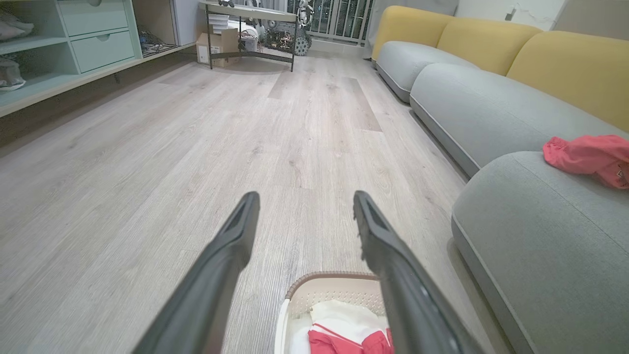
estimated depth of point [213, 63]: 208.4 centimeters
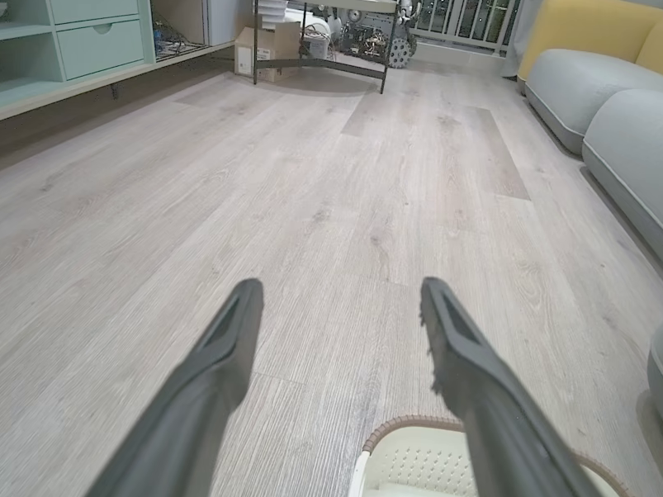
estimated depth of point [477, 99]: 254.0 centimeters
